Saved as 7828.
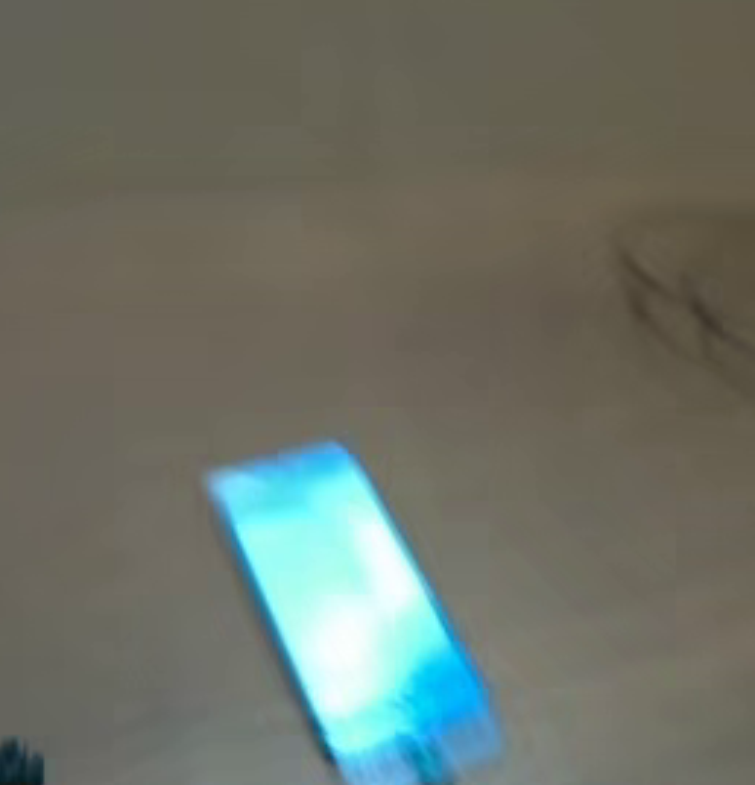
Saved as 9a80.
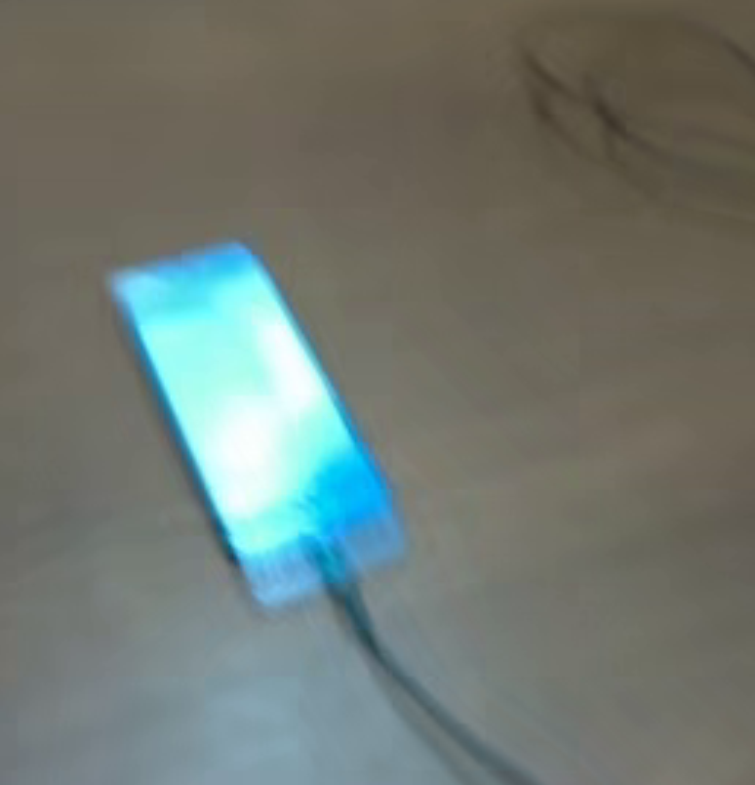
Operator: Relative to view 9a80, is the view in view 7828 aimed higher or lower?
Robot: higher
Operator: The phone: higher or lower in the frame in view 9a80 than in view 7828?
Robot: higher
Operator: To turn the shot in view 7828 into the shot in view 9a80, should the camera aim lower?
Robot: yes
